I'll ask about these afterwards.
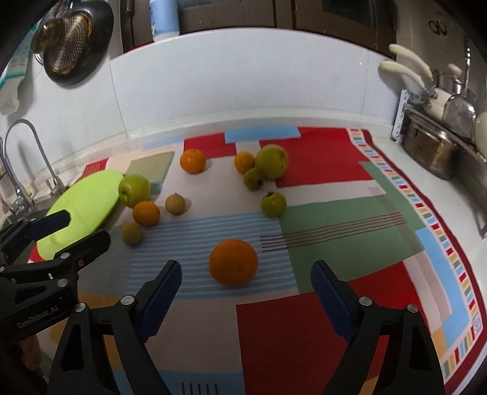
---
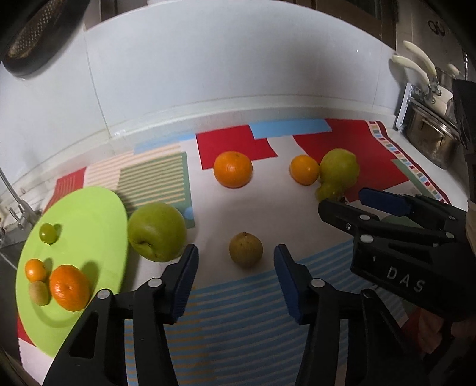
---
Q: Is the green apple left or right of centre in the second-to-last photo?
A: left
